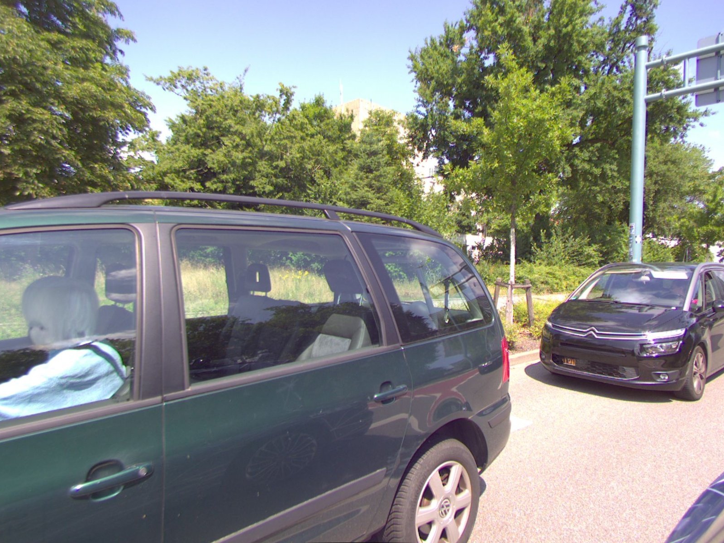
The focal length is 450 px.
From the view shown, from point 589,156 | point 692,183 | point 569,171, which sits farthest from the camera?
point 692,183

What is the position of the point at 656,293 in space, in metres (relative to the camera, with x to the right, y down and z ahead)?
(5.17, 0.37, 7.93)

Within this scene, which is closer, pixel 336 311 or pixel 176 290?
pixel 176 290

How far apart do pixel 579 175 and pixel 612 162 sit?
3.32 meters

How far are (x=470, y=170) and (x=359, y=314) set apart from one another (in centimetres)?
568

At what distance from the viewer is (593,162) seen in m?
22.8

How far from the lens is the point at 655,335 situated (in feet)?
16.7

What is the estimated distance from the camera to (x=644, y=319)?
5.26 m

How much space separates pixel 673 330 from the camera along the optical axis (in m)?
5.16

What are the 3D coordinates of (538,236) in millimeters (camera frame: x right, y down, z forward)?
(10331, -1959, 26362)

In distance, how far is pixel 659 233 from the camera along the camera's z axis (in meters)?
39.9

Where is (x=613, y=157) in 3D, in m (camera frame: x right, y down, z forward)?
(13.03, -5.69, 23.33)

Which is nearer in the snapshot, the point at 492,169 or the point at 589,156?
the point at 492,169

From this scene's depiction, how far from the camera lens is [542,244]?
25.6 meters

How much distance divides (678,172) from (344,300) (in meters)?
35.9

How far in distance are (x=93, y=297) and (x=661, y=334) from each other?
5725mm

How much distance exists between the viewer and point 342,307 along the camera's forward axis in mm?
3521

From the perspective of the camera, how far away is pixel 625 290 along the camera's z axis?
7189 mm

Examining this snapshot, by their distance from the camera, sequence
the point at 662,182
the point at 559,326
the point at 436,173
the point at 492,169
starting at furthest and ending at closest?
the point at 662,182, the point at 436,173, the point at 492,169, the point at 559,326

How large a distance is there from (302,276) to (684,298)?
19.7 feet

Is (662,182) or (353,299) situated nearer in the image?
(353,299)

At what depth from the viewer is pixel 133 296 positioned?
2253mm

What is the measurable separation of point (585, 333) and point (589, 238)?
2053 centimetres
